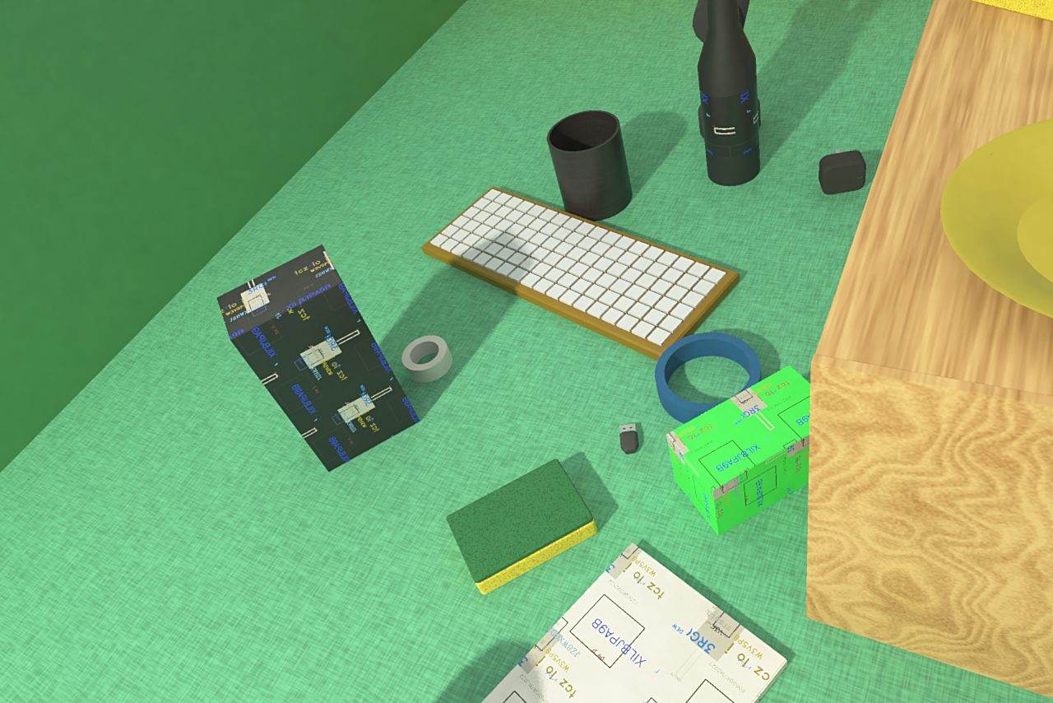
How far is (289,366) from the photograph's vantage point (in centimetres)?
67.5

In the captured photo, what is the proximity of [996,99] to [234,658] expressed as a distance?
0.683 m

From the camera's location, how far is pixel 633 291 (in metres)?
0.810

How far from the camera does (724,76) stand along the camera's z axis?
2.673ft

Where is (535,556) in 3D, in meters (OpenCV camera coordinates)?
(0.008, 0.164, 0.635)

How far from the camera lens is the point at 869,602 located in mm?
511

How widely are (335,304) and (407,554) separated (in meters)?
0.222

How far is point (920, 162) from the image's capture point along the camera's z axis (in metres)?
0.446

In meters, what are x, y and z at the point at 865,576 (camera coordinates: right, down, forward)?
(0.209, 0.139, 0.490)

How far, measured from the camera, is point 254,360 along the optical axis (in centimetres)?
65.5

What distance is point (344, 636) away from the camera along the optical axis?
2.118ft

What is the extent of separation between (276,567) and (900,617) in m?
0.505

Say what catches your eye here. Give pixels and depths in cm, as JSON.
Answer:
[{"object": "box", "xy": [745, 450], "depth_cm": 59.3}]

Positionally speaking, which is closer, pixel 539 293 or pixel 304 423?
pixel 304 423

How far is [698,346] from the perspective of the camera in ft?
2.432

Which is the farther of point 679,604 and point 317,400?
point 317,400

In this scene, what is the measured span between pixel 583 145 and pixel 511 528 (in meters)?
0.500

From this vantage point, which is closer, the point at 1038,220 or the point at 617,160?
the point at 1038,220
